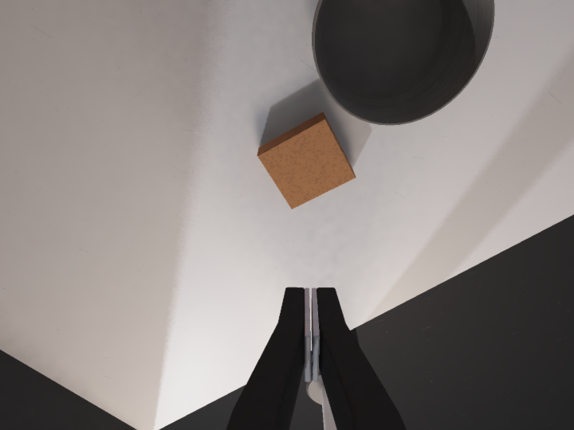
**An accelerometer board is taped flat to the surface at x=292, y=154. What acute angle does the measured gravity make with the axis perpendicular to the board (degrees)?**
0

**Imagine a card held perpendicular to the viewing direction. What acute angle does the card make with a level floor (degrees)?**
30

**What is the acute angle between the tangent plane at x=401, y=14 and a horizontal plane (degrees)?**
0

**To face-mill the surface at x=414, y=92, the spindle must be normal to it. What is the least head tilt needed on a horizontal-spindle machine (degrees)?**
14

